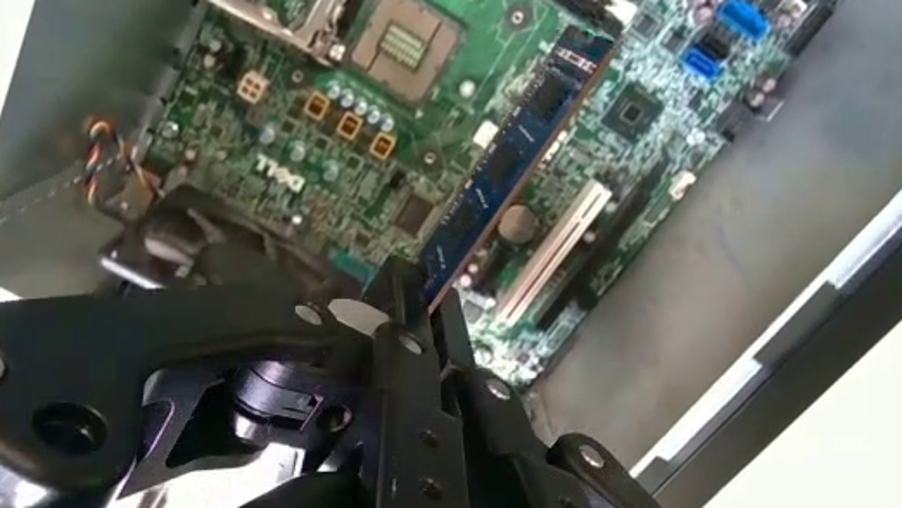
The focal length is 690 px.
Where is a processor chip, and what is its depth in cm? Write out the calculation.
Position in the image: (405, 45)
Edges: (382, 83), (428, 6)
Apparent span = sqrt((428 - 382)**2 + (83 - 6)**2) = 90 px
Physical span ~ 4.0 cm
Depth = focal length * physical span / apparent span = 690 * 4.0 / 90 = 30.7 cm
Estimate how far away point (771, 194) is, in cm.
28.8
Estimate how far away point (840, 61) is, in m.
0.287
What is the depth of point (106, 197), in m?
0.295
